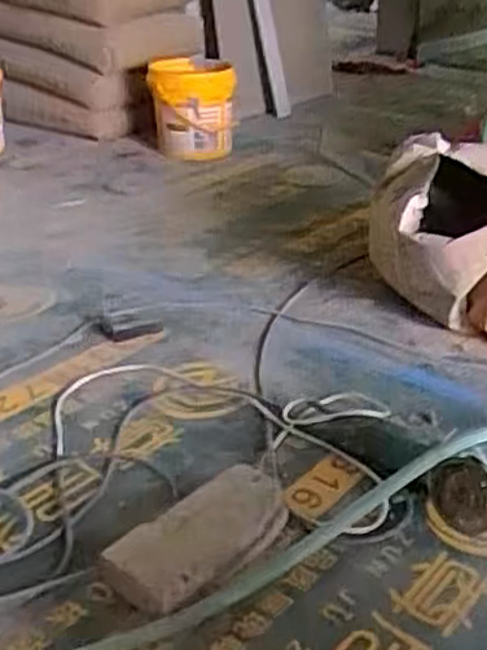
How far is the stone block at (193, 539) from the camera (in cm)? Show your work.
Endpoints: (114, 592), (281, 487)
Real size: about 22.8 cm
Size in pixels = sqrt((281 - 114)^2 + (592 - 487)^2) = 197 px
Focal length: about 830 px
Distance = focal length * real size / size in pixels = 830 * 22.8 / 197 = 96.1 cm
